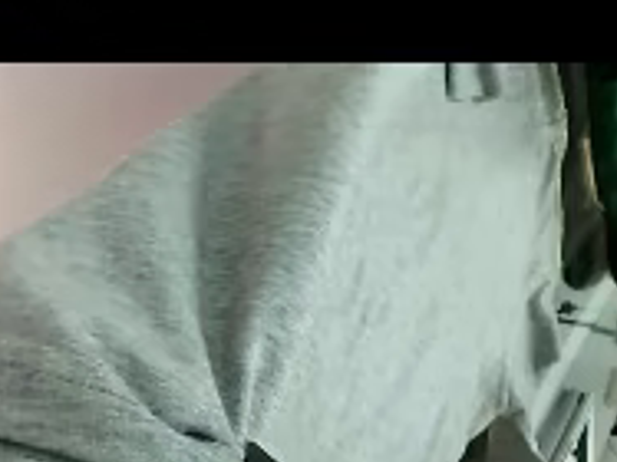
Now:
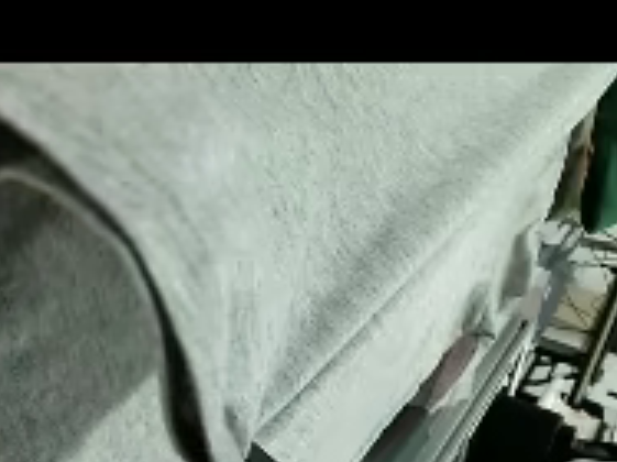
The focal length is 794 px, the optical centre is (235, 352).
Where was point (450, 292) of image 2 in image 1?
[454, 371]
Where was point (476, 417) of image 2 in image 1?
out of view
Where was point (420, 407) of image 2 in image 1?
out of view
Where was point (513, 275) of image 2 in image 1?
[538, 344]
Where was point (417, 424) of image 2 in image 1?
out of view
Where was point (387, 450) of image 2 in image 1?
out of view
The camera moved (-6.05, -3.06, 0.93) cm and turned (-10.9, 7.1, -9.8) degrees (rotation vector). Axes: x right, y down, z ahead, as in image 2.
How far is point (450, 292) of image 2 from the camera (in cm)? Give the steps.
Same point in image 1: (454, 371)
Lens distortion: small
Corrected for the turn = (454, 371) rotated by (10.9, -7.1, 9.8) degrees = (359, 249)
Disparity in x = 359 - 450 = -91 px
Pixels from centre = 359 - 235 = 124 px
Depth = (focal length · move right - pixels from centre · move ahead) / disparity = (794 · (-6.05) - 124 · 0.93) / (-91) = (-4803.7 - 115.32) / (-91) = -4919.02 / (-91) = 54.1 cm
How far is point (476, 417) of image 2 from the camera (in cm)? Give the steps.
Same point in image 1: out of view, so can't triangulate
Depth by eye ≈ 79.3 cm
